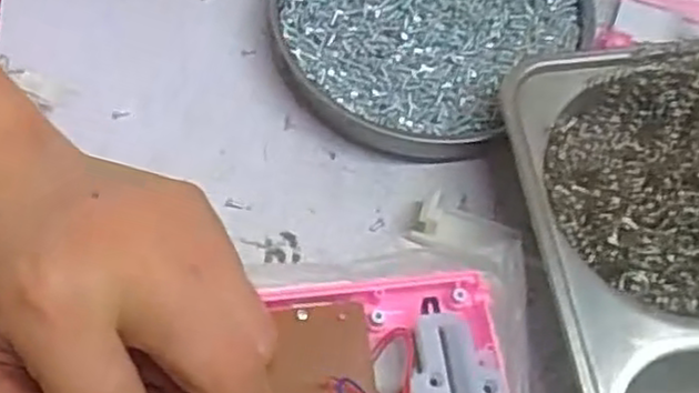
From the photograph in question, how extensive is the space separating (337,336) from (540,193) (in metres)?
0.09

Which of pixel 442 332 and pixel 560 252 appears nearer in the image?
pixel 442 332

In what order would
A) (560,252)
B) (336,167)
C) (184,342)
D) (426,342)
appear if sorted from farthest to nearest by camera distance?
(336,167) → (560,252) → (426,342) → (184,342)

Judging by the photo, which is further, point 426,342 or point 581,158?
point 581,158

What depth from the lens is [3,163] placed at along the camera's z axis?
0.775 ft

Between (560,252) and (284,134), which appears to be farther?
(284,134)

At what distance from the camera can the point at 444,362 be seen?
0.833 ft

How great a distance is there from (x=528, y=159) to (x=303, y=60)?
102mm

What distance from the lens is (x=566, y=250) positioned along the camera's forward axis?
0.29 meters

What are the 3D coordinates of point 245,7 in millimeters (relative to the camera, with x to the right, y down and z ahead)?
(-49, -89, 372)

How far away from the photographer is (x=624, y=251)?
294 millimetres

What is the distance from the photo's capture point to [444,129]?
33.3cm

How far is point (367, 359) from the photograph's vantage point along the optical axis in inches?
10.56

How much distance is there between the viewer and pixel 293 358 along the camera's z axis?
0.867ft

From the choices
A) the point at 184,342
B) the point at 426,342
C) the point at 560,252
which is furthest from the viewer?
the point at 560,252

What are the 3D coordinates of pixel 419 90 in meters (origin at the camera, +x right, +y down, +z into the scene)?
(0.029, -0.044, 0.339)

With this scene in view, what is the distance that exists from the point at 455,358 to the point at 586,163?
9.6 cm

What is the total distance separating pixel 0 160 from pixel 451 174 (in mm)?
183

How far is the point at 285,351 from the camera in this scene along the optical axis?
26.5 centimetres

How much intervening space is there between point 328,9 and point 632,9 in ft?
0.47

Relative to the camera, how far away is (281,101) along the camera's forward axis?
34.9cm

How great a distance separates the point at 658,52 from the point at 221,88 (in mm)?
179

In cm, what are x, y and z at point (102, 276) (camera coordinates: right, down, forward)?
(-6.3, 2.1, 20.2)
